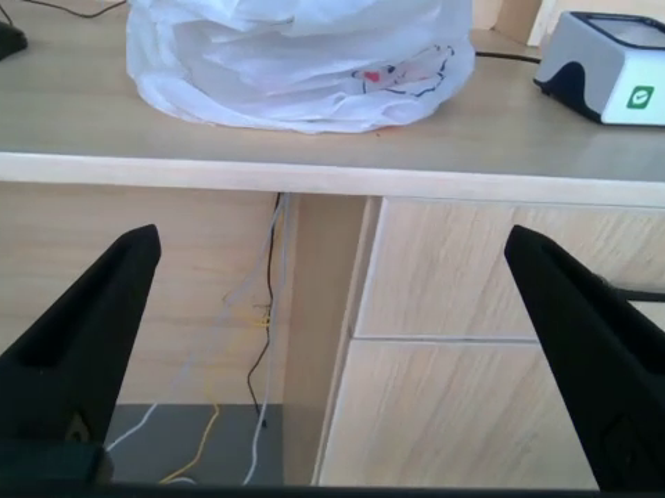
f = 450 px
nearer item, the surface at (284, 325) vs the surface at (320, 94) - the surface at (320, 94)
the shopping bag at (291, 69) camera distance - 26.6 centimetres
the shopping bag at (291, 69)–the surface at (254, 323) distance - 66.6 centimetres
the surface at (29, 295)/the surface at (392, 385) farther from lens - the surface at (29, 295)
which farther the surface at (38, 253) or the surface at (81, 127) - the surface at (38, 253)
